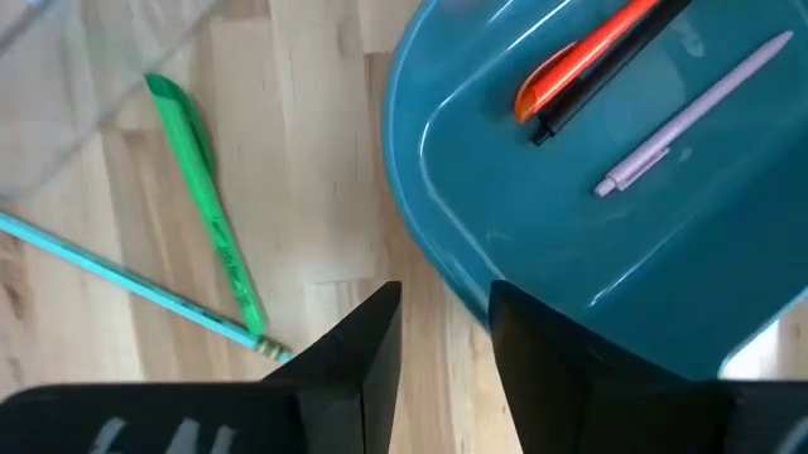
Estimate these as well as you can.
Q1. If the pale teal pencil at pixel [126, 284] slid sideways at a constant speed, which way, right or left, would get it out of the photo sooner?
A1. left

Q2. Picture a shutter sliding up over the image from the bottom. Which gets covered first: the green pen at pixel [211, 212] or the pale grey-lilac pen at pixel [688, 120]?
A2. the green pen

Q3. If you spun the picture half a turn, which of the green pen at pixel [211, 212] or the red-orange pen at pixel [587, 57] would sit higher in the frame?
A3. the green pen

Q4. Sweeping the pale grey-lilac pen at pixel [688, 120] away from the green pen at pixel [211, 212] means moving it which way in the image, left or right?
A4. right

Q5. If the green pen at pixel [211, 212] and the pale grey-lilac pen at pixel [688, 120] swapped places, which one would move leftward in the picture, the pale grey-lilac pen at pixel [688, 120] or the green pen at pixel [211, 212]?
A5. the pale grey-lilac pen

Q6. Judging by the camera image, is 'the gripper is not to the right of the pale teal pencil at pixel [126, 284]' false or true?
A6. false

